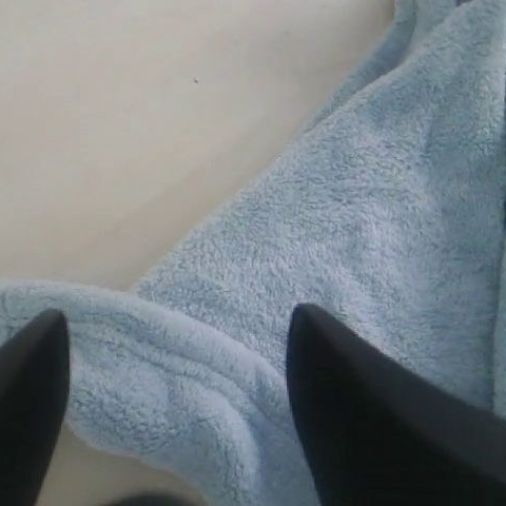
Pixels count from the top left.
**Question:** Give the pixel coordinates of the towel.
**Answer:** (350, 242)

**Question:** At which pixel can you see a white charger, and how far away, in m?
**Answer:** not visible

